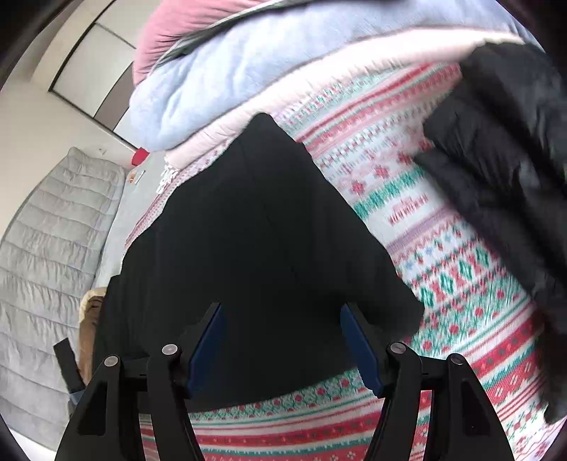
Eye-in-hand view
How much more distant from the viewpoint is point (x=181, y=178) than point (x=452, y=290)?
About 398 millimetres

How far off is point (x=452, y=290) from the patterned blanket near (x=443, y=319)?
About 23 millimetres

Report the depth value at the patterned blanket near (x=443, y=319).
About 123 millimetres

